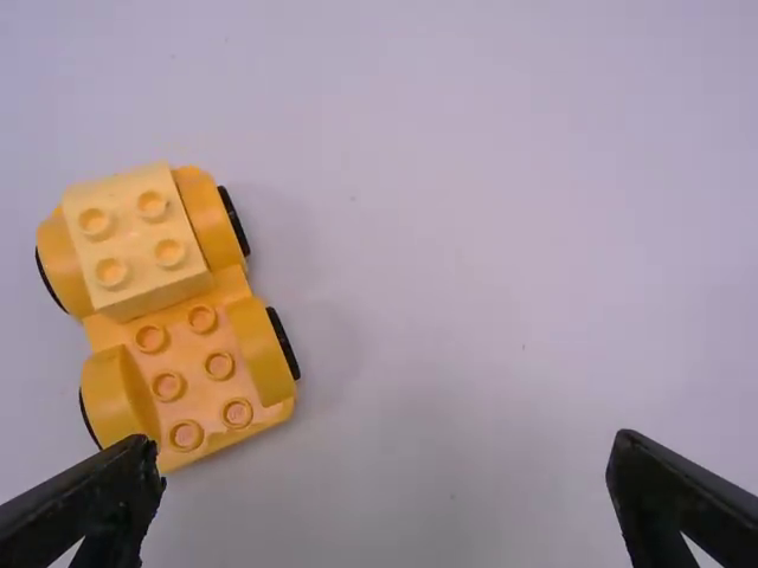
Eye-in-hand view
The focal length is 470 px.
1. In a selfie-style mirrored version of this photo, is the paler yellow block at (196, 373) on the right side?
yes
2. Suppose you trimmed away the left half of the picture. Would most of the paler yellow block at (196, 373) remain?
no
